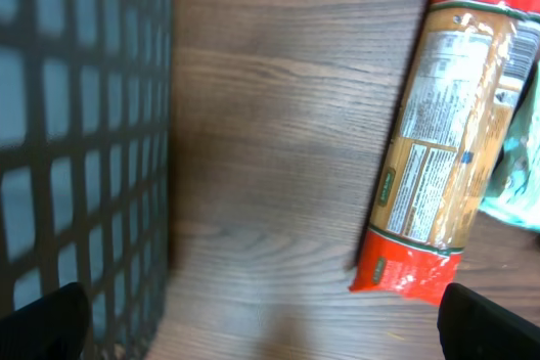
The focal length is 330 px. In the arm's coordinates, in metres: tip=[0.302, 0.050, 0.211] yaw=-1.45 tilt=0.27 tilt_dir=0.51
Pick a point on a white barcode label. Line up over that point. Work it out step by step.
White barcode label: pixel (526, 40)
Going straight down, the gripper lands at: (281, 173)
Offset right in the picture ≈ 0.173 m
Offset up in the picture ≈ 0.109 m
Picture right, in the arm's axes = (cos(yaw), sin(yaw)) = (cos(-1.45), sin(-1.45)) = (0.121, -0.993)
Picture up, in the arm's axes = (-sin(yaw), cos(yaw)) = (0.993, 0.121)
Move = offset right * picture right + offset up * picture up = 0.173 * (0.121, -0.993) + 0.109 * (0.993, 0.121) = (0.129, -0.159) m
Goal = tip + move = (0.302, 0.050) + (0.129, -0.159) = (0.431, -0.109) m
Distance to move = sqrt(0.129^2 + (-0.159)^2) = 0.205 m
Lined up already (within 0.02 m)? 0.205 >= 0.02, so no
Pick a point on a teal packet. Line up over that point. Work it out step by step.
Teal packet: pixel (535, 189)
Going straight down, the gripper lands at: (281, 173)
Offset right in the picture ≈ 0.200 m
Offset up in the picture ≈ 0.000 m
Picture right, in the arm's axes = (cos(yaw), sin(yaw)) = (cos(-1.45), sin(-1.45)) = (0.121, -0.993)
Picture up, in the arm's axes = (-sin(yaw), cos(yaw)) = (0.993, 0.121)
Move = offset right * picture right + offset up * picture up = 0.200 * (0.121, -0.993) + 0.000 * (0.993, 0.121) = (0.024, -0.199) m
Goal = tip + move = (0.302, 0.050) + (0.024, -0.199) = (0.326, -0.149) m
Distance to move = sqrt(0.024^2 + (-0.199)^2) = 0.200 m
Lined up already (within 0.02 m)? 0.200 >= 0.02, so no
